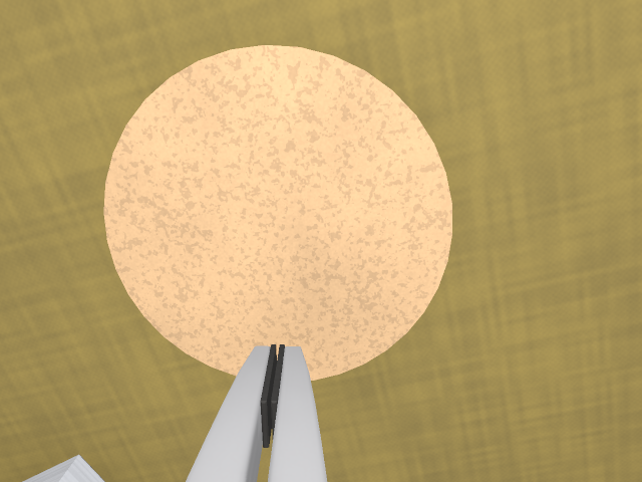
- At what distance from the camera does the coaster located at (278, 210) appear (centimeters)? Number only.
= 9.7
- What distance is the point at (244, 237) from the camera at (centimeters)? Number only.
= 9.9
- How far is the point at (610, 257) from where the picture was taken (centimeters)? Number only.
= 10.4
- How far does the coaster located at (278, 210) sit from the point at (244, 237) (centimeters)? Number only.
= 1.2
